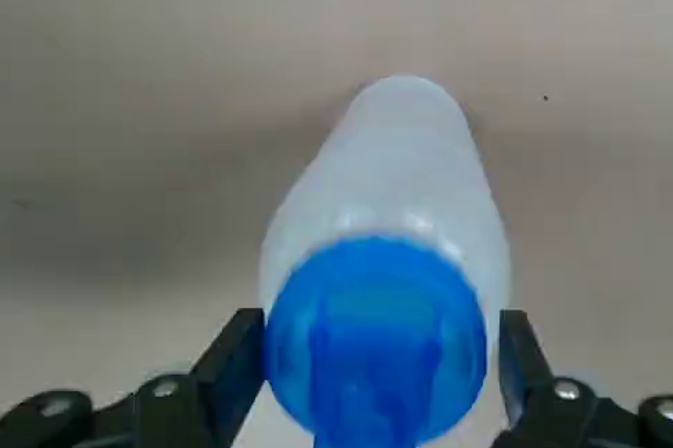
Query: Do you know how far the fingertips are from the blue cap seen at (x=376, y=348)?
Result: roughly 38mm
